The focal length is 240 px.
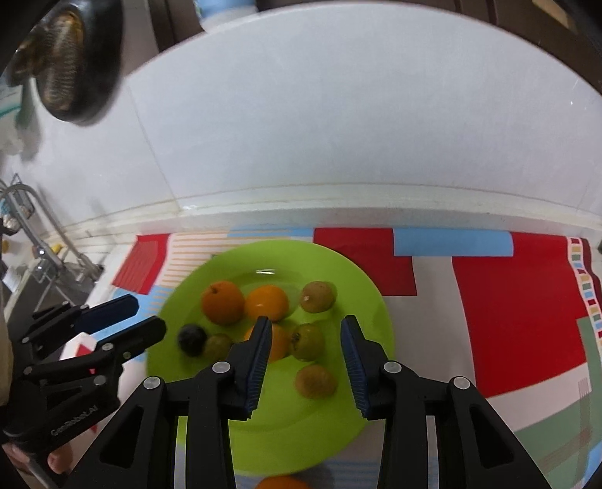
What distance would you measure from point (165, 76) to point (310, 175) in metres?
0.19

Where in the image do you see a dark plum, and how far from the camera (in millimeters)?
(192, 340), 171 millimeters

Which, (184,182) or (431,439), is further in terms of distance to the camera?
(184,182)

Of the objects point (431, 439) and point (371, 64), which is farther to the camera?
point (371, 64)

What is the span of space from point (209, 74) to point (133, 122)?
0.405ft

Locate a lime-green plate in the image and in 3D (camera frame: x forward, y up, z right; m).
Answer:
(294, 436), at (0.120, -0.127, -0.005)

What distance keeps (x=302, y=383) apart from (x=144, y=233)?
0.33 metres

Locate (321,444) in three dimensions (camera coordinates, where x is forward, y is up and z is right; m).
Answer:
(0.111, -0.126, 0.012)

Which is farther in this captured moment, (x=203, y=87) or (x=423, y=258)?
(x=423, y=258)

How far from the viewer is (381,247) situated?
23.4 cm

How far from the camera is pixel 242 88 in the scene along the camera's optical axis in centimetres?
18.0

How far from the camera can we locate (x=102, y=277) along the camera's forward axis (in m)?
0.30

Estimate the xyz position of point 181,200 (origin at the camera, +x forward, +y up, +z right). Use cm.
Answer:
(29.0, 6.1, -16.1)

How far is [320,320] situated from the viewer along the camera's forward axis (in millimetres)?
191

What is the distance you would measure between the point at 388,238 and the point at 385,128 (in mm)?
111

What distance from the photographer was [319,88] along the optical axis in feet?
0.57

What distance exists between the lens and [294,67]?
16.2 cm

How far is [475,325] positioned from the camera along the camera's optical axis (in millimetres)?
162

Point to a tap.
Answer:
(51, 259)

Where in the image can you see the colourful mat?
(515, 320)

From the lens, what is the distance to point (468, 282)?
192 mm
